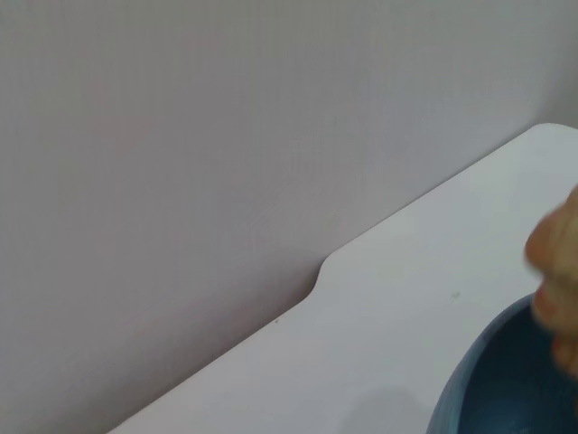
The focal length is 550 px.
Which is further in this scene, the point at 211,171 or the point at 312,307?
the point at 312,307

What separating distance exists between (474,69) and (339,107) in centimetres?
18.0

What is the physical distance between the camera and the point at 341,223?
0.453 metres

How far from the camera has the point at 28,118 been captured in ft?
0.800

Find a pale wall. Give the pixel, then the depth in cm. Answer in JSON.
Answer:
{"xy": [226, 136], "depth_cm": 32.5}

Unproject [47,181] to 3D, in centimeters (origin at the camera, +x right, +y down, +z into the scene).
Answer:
(-11.1, -1.8, 26.2)

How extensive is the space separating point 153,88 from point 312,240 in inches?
7.70

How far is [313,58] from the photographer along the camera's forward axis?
0.348 meters

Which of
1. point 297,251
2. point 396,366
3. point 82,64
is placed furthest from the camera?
point 297,251

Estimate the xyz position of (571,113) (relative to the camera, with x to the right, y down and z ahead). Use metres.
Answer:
(0.365, -0.134, 0.704)

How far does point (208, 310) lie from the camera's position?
0.382 metres

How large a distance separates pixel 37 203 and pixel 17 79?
6.0cm

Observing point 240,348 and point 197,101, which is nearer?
point 197,101

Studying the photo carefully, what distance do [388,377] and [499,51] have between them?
33.0 cm

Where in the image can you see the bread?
(555, 279)

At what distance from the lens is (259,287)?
0.412 meters

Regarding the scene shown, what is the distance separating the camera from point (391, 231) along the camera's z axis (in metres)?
0.484

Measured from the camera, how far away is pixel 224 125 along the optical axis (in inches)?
12.62

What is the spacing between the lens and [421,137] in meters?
0.483
